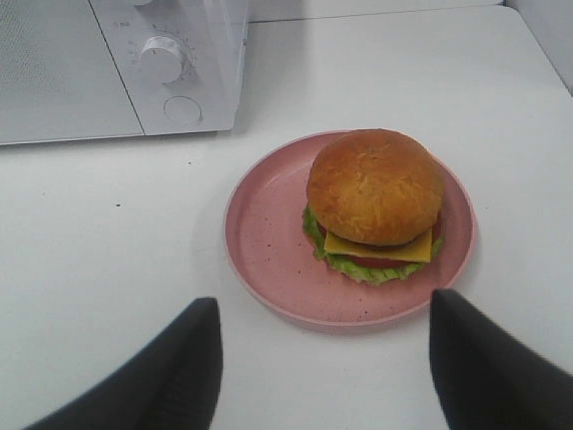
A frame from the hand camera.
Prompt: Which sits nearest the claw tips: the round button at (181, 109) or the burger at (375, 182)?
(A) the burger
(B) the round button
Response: (A) the burger

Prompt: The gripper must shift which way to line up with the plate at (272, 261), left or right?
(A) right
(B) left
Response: (B) left

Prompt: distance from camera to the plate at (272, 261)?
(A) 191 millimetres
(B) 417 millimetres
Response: (B) 417 millimetres

